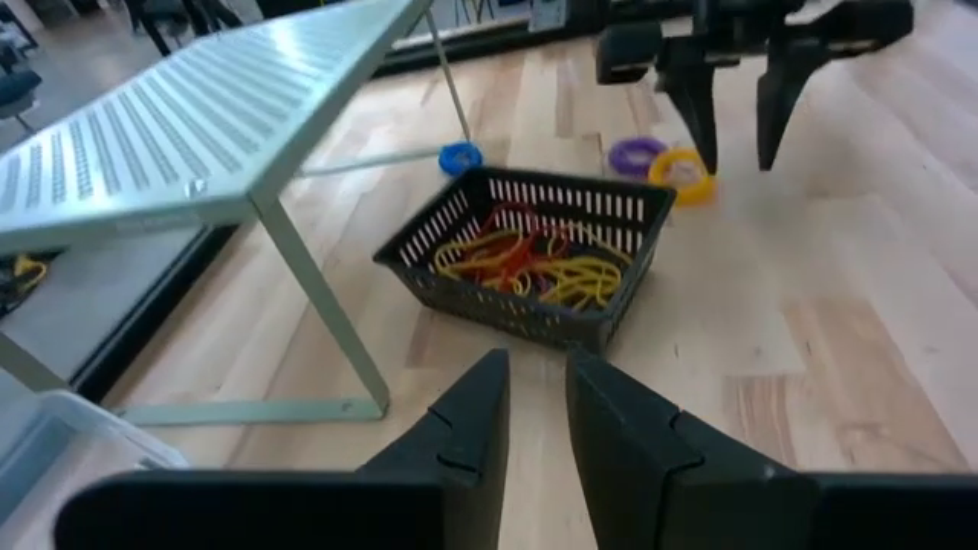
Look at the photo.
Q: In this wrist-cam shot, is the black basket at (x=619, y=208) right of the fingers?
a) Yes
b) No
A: a
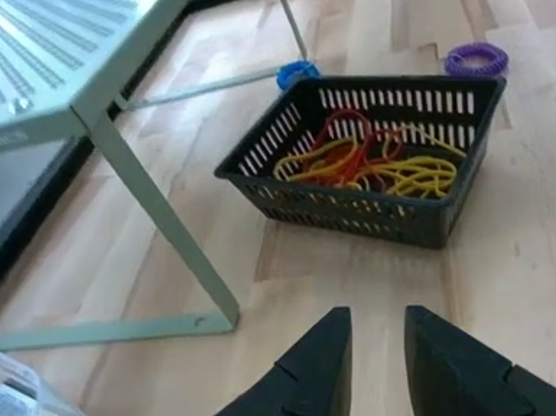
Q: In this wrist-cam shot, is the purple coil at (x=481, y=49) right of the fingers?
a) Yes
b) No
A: a
